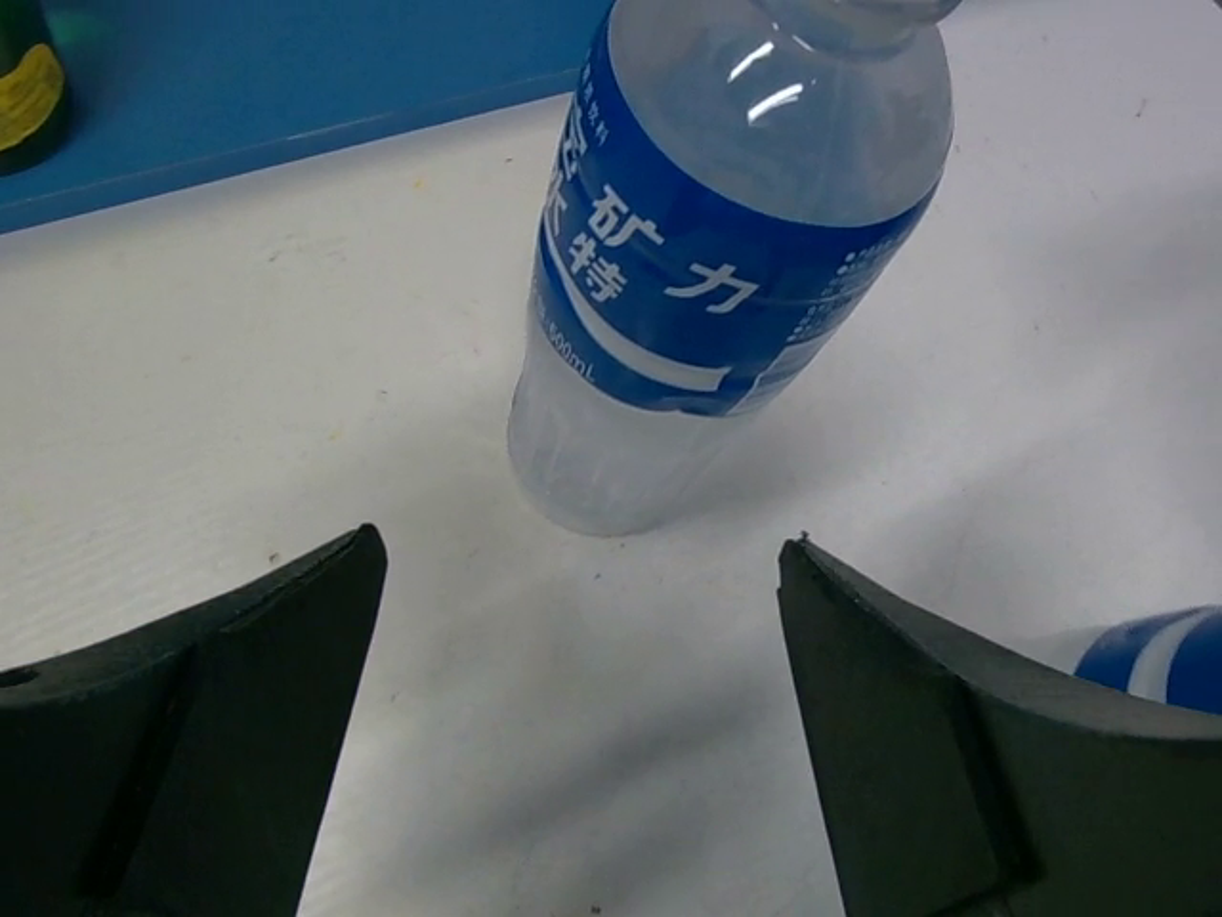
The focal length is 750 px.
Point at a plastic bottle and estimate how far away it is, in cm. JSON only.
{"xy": [753, 157], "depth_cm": 10.4}
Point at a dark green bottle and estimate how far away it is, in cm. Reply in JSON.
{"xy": [31, 71], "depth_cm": 22.3}
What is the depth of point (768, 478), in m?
0.272
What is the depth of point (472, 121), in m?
0.300
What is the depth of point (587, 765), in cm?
22.6
